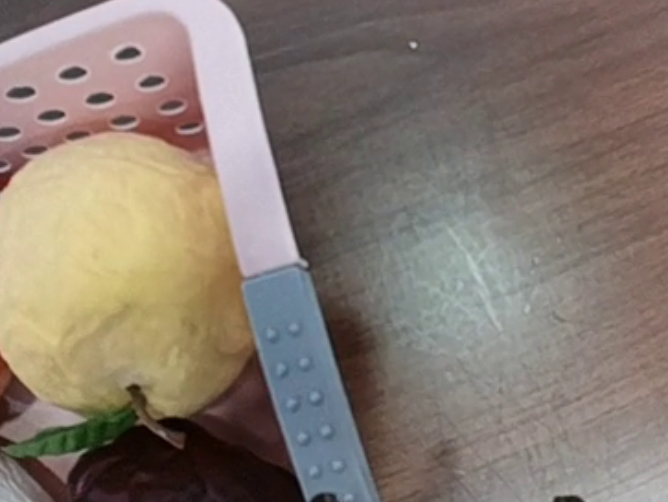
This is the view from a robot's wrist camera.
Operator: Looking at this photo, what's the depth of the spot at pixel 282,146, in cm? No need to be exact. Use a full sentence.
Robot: In this image, the depth of the spot at pixel 282,146 is roughly 20 cm.
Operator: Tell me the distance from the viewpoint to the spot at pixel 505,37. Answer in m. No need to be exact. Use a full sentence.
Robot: From where the picture was taken, the spot at pixel 505,37 is about 0.20 m away.
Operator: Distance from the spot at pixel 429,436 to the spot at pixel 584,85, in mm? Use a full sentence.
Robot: A straight line from the spot at pixel 584,85 to the spot at pixel 429,436 would be 127 mm long.
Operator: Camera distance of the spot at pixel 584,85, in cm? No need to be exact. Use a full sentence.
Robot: The camera is separated from the spot at pixel 584,85 by 19 cm.
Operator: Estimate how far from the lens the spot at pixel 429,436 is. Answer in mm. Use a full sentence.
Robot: From the lens, the spot at pixel 429,436 is about 185 mm away.
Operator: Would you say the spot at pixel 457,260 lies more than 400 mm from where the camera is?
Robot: No.
